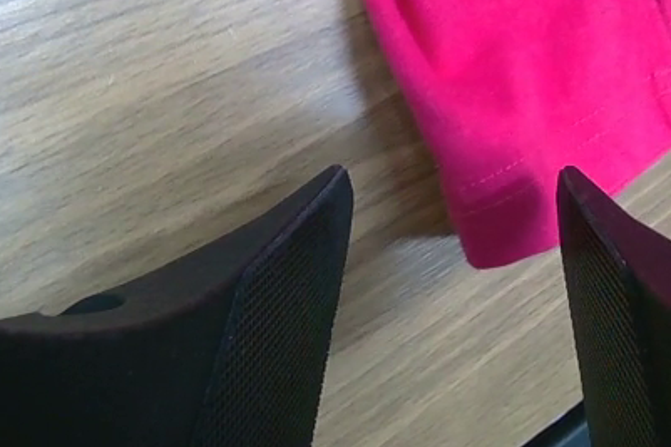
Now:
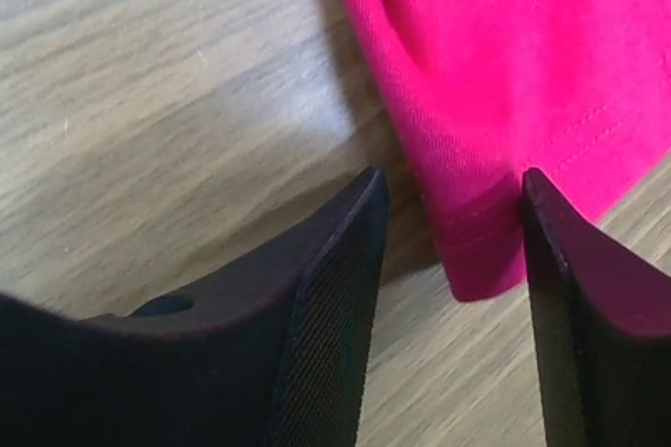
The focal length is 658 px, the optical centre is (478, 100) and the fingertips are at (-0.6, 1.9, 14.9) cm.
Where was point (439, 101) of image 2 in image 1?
[445, 91]
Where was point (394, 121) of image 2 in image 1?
[407, 103]
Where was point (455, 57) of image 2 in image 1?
[460, 54]
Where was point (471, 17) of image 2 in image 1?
[475, 20]
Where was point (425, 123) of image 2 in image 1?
[434, 108]
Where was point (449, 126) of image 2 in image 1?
[455, 114]
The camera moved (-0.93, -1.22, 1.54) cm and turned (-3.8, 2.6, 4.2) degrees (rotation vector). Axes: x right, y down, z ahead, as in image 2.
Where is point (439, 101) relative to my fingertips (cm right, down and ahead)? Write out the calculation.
Match in image 1: (445, 91)
Lens distortion: small
Corrected for the turn = (445, 91) rotated by (3.8, -2.6, -4.2) degrees = (413, 51)
Disparity in y = 51 - 101 = -50 px
Pixels from centre = 51 - 100 = -49 px
Depth = (focal length * move down - pixels from centre * move ahead) / disparity = (658 * (-1.22) - (-49) * 1.54) / (-50) = (-802.76 - (-75.46)) / (-50) = -727.3 / (-50) = 14.5 cm
Right of the camera = (x - centre x) * depth / focal length = (439 - 478) * 14.5 / 658 = -0.9 cm
Down from the camera = (y - centre y) * depth / focal length = (101 - 100) * 14.5 / 658 = 0.0 cm
From the fingertips = (right, down, depth) - fingertips = (-0.9, 0.0, 14.5) - (-0.6, 1.9, 14.9) = (-0.3, -1.9, -0.4) cm
If I closed now, would that point be between the fingertips? maybe
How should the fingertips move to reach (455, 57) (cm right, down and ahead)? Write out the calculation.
Match in image 1: (460, 54)
Lens distortion: small
Corrected for the turn = (460, 54) rotated by (3.8, -2.6, -4.2) degrees = (425, 12)
Disparity in y = 12 - 57 = -45 px
Pixels from centre = 12 - 100 = -88 px
Depth = (focal length * move down - pixels from centre * move ahead) / disparity = (658 * (-1.22) - (-88) * 1.54) / (-45) = (-802.76 - (-135.52)) / (-45) = -667.24 / (-45) = 14.8 cm
Right of the camera = (x - centre x) * depth / focal length = (455 - 478) * 14.8 / 658 = -0.5 cm
Down from the camera = (y - centre y) * depth / focal length = (57 - 100) * 14.8 / 658 = -1.0 cm
From the fingertips = (right, down, depth) - fingertips = (-0.5, -1.0, 14.8) - (-0.6, 1.9, 14.9) = (0.1, -2.9, -0.1) cm
If I closed now, would that point be between the fingertips? no
